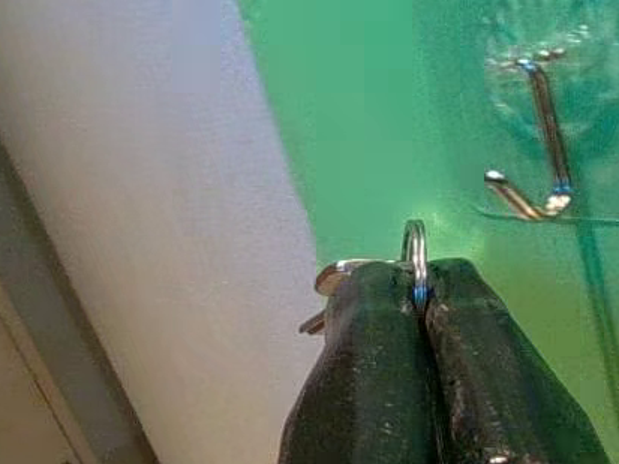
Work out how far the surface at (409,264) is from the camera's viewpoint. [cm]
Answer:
Around 10 centimetres.
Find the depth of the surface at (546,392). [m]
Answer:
Roughly 0.06 metres.
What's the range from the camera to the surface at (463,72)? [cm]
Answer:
Looks like 11 centimetres.
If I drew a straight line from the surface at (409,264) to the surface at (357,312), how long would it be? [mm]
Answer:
Around 29 millimetres, point to point.
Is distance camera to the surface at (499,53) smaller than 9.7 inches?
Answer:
yes
